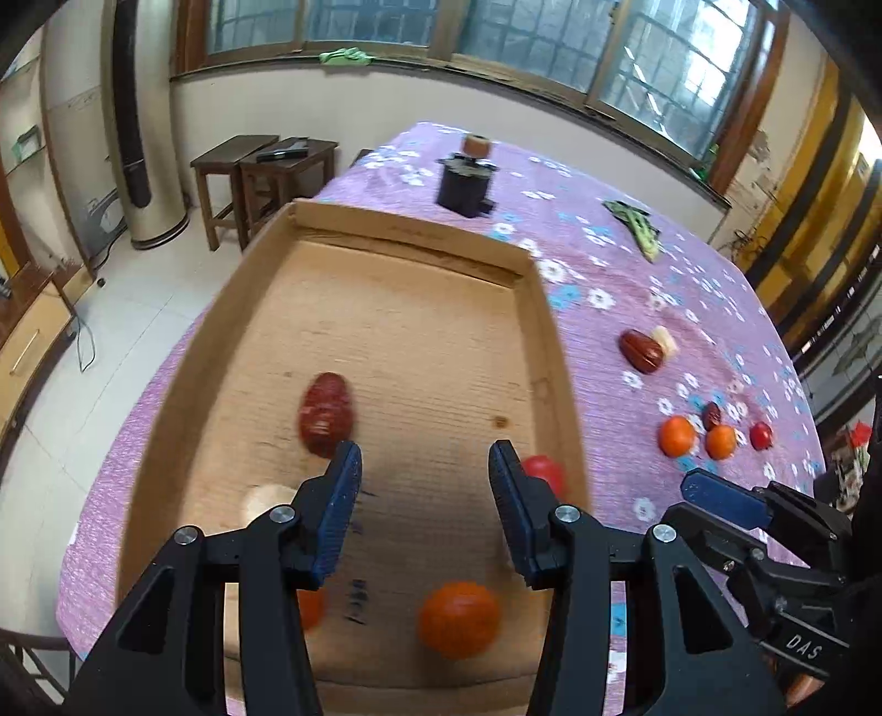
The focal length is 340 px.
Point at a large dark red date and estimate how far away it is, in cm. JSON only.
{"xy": [327, 413], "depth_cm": 15.2}
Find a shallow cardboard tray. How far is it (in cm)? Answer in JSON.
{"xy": [541, 310], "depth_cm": 23.7}
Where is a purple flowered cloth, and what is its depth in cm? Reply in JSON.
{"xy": [607, 232], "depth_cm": 43.3}
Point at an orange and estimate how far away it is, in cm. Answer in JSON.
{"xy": [459, 620], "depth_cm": 10.5}
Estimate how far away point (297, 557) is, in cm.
6.6
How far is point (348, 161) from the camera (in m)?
1.276
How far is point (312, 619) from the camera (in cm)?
10.3
